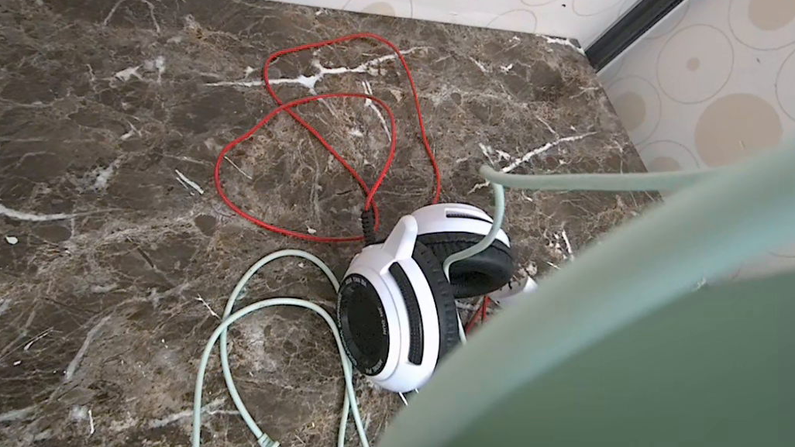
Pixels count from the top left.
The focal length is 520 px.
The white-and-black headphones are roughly 0.081 metres across.
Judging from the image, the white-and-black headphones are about 0.144 metres long.
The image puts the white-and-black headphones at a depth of 0.340 metres.
